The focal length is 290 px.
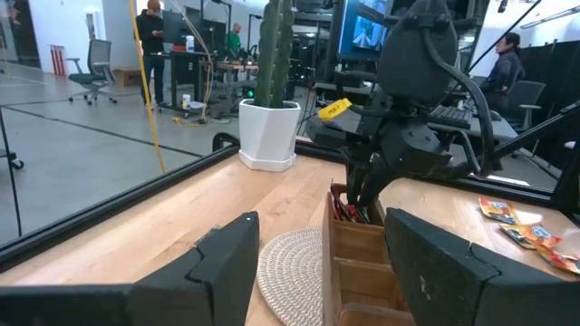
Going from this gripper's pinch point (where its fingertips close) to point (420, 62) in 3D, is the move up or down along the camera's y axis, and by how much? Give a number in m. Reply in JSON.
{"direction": "up", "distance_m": 0.105}

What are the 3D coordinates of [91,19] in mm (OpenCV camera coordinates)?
(-3324, -2428, 4809)

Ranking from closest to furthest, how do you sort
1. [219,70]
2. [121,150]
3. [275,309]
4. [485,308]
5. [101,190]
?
[485,308] < [275,309] < [101,190] < [121,150] < [219,70]

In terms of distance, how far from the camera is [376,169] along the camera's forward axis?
343mm

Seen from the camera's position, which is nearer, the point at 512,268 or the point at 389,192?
the point at 512,268

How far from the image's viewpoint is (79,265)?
0.32 meters

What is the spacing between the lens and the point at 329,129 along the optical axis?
317 millimetres

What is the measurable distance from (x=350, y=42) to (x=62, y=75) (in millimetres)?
5976

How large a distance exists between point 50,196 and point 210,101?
3.02 meters

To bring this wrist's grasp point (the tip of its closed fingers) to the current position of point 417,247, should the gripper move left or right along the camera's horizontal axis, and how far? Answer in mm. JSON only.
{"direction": "right", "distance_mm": 25}

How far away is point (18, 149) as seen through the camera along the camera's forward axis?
8.624ft

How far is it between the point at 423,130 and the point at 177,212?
35.6 centimetres

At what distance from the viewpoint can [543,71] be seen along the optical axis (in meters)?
3.76

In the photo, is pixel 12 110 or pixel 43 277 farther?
pixel 12 110

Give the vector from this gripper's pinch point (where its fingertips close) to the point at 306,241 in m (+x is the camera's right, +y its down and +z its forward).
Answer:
(0.010, 0.086, 0.300)

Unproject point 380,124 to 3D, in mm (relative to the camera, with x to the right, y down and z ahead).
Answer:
(97, -46, 326)

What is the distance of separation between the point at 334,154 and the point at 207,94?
424.1cm

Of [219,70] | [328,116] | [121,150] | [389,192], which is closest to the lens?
[328,116]

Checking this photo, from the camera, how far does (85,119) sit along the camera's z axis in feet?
12.23

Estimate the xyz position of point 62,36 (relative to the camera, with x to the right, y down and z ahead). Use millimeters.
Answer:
(-3884, -2188, 4911)

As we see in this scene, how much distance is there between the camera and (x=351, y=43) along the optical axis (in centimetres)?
119.8

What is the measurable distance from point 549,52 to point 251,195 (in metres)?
4.86

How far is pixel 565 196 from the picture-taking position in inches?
23.64

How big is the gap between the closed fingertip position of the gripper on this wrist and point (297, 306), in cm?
22.4

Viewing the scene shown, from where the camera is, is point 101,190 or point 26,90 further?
point 26,90

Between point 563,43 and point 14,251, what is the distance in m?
5.13

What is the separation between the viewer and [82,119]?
371.3cm
